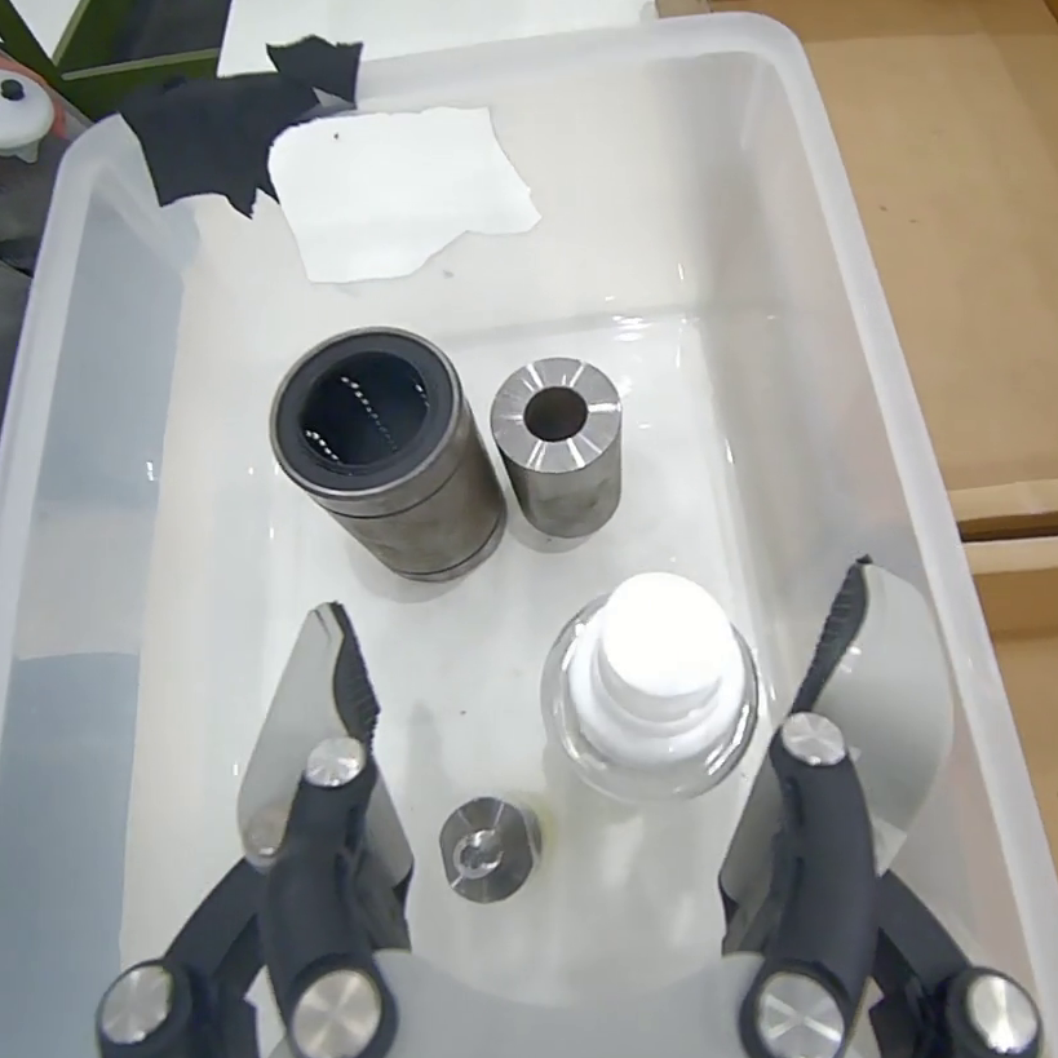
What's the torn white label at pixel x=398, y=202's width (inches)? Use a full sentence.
The estimated width of the torn white label at pixel x=398, y=202 is 1.8 inches.
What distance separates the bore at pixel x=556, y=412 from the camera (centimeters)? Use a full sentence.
The z-distance from the camera to the bore at pixel x=556, y=412 is 18.4 centimeters.
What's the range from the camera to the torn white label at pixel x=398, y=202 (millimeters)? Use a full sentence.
Looking through the camera, the torn white label at pixel x=398, y=202 is about 187 millimeters away.
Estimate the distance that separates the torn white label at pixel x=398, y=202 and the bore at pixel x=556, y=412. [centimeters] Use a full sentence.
The 3D distance between the torn white label at pixel x=398, y=202 and the bore at pixel x=556, y=412 comes to 8.3 centimeters.
